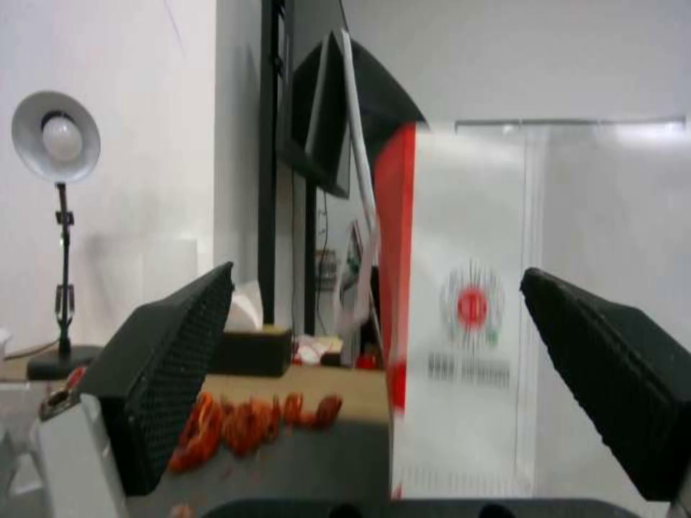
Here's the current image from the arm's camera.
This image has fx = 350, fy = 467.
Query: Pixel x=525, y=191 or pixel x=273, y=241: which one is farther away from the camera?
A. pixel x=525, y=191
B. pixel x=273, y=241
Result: B
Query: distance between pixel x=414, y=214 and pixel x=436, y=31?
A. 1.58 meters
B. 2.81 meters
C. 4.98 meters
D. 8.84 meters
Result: B
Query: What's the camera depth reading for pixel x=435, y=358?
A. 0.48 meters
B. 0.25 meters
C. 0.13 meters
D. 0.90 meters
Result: B
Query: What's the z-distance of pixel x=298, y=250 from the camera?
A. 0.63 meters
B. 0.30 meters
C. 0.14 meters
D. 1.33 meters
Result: D
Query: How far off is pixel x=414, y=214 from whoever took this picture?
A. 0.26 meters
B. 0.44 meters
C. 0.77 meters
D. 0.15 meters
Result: A
